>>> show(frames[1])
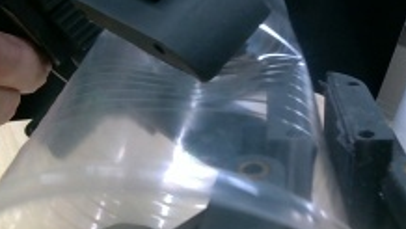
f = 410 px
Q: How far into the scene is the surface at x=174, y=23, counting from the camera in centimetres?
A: around 7.6 centimeters
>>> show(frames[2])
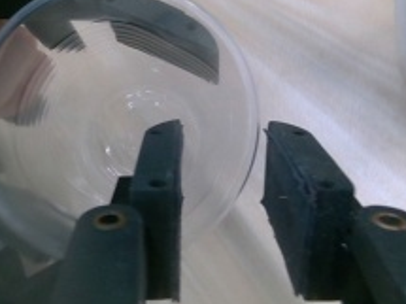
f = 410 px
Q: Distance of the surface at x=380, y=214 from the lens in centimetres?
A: around 7.4 centimeters
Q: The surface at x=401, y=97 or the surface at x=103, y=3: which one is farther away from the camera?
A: the surface at x=401, y=97
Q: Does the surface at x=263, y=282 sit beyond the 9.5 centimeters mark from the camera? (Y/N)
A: Y
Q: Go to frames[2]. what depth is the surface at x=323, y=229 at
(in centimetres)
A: around 7.7 centimeters
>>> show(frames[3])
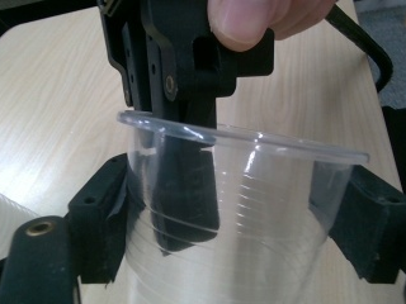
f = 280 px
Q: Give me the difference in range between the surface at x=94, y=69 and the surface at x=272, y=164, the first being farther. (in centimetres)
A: around 29.0 centimeters
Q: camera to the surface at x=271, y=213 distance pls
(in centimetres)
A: around 6.4 centimeters
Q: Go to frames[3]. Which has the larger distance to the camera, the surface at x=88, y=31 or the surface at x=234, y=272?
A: the surface at x=88, y=31
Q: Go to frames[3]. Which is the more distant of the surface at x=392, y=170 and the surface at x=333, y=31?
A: the surface at x=333, y=31
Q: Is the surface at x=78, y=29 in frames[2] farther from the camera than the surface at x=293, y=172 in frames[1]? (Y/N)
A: Y
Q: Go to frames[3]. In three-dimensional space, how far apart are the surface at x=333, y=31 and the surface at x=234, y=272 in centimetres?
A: around 27.9 centimeters
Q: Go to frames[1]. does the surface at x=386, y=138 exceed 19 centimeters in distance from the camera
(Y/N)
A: N
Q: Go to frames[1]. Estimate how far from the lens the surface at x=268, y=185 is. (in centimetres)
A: around 7.0 centimeters
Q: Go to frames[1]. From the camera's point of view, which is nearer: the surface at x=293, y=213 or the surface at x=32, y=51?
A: the surface at x=293, y=213
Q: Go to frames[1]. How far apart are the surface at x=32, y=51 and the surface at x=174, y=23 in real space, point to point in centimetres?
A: around 10.1 centimeters
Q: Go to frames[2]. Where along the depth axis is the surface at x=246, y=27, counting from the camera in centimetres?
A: around 26.0 centimeters
